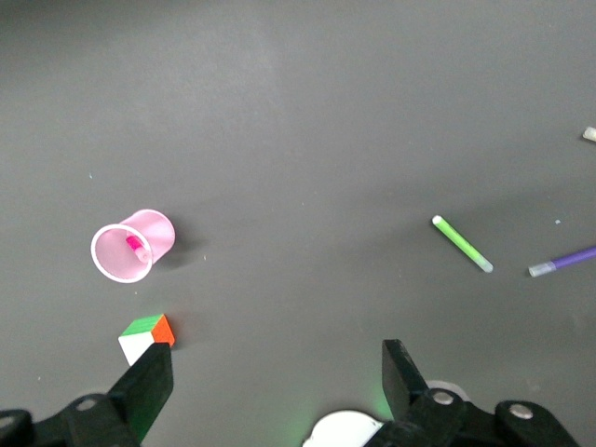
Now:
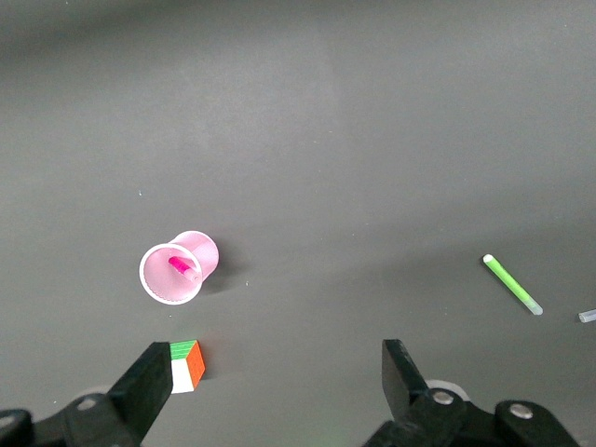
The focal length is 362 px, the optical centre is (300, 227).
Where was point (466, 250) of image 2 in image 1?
[415, 212]
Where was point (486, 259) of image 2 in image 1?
[435, 220]
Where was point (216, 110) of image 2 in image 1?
[154, 86]
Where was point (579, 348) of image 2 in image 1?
[529, 301]
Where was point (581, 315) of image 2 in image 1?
[531, 269]
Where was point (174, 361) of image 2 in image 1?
[140, 335]
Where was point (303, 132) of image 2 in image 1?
[243, 104]
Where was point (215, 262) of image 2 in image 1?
[171, 238]
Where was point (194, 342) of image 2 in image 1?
[160, 316]
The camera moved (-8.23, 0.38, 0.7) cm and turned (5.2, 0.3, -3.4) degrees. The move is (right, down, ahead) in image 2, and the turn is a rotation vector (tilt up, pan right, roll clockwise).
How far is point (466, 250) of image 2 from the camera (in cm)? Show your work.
Match in image 1: (415, 212)
Lens distortion: small
Corrected for the turn = (415, 212) rotated by (-5.2, -0.3, 3.4) degrees = (413, 252)
Parallax in x = 413 - 466 = -53 px
Pixels from centre = 413 - 300 = 113 px
Depth = (focal length × move right - pixels from centre × move ahead) / parallax = (362 × (-8.23) - 113 × 0.7) / (-53) = (-2979.26 - 79.1) / (-53) = -3058.36 / (-53) = 57.7 cm
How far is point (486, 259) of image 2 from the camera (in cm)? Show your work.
Match in image 1: (435, 220)
Lens distortion: small
Corrected for the turn = (435, 220) rotated by (-5.2, -0.3, 3.4) degrees = (432, 261)
Parallax in x = 432 - 486 = -54 px
Pixels from centre = 432 - 300 = 132 px
Depth = (focal length × move right - pixels from centre × move ahead) / parallax = (362 × (-8.23) - 132 × 0.7) / (-54) = (-2979.26 - 92.4) / (-54) = -3071.66 / (-54) = 56.9 cm
